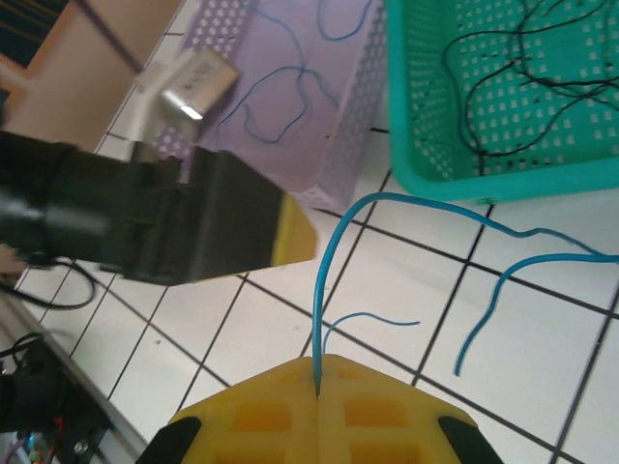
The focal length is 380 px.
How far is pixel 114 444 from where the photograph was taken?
0.417m

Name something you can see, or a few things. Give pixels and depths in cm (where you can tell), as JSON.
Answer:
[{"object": "blue cable", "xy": [320, 290]}, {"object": "teal basket", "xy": [426, 145], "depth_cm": 28.6}]

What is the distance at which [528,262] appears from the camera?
295 millimetres

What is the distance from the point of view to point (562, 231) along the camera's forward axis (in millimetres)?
292

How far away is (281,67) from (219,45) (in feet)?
0.326

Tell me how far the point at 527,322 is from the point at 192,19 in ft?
1.625

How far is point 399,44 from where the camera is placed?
285mm

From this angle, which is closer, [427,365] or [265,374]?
[265,374]

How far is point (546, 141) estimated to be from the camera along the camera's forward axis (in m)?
0.315

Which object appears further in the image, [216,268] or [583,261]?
[583,261]

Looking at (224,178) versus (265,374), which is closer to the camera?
(265,374)

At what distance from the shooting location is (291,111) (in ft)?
1.495

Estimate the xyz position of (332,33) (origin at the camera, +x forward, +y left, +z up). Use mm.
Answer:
(468, -28, 250)

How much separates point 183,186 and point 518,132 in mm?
295

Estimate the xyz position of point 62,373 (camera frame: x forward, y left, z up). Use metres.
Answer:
(0.476, 0.311, -0.173)

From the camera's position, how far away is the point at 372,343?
0.328m

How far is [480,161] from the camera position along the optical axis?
1.098ft

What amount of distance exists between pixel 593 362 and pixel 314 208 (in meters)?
0.262
